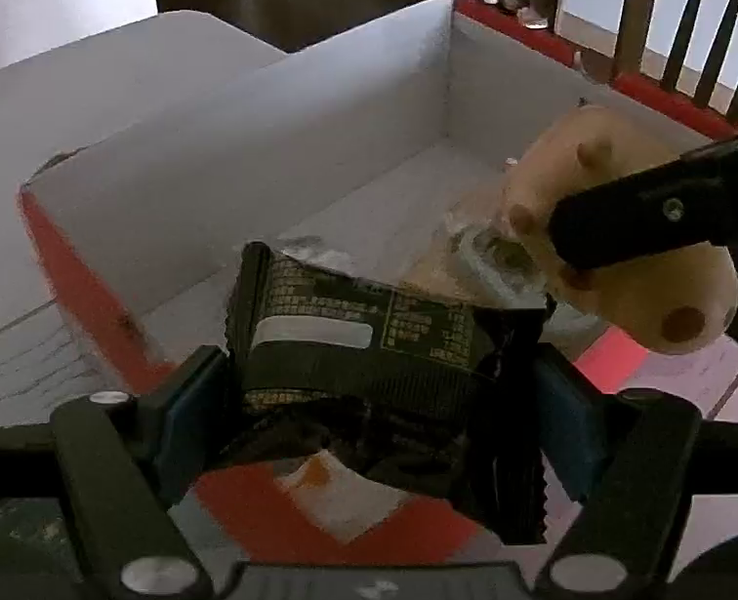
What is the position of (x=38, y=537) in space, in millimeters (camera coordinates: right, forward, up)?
(-145, 290, -110)

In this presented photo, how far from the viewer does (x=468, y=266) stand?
1.133 feet

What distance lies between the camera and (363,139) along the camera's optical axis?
42.4cm

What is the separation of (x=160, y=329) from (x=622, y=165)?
10.57 inches

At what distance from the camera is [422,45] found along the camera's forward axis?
1.352ft

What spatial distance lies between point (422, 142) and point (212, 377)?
0.358 metres

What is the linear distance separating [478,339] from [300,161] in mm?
272

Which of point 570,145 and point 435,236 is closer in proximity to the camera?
point 570,145

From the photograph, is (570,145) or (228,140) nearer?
(570,145)

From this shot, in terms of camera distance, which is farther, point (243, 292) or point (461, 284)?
point (461, 284)

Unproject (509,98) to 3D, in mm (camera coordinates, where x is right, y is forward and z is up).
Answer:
(83, 416, 118)

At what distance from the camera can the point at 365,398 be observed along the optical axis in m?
0.138

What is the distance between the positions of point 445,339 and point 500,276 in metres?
0.199

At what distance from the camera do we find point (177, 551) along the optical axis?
0.226 ft

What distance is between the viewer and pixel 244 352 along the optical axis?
0.145m

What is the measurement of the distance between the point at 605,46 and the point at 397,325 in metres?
2.073

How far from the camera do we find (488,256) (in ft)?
1.130

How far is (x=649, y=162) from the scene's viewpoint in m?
0.166

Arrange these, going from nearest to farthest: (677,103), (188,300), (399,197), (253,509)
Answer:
(253,509)
(677,103)
(188,300)
(399,197)

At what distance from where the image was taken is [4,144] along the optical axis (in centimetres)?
47.7

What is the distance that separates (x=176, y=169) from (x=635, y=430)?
0.936 feet

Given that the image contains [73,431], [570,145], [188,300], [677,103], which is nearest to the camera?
[73,431]

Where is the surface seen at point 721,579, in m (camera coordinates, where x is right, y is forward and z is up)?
(0.032, 0.058, -0.027)
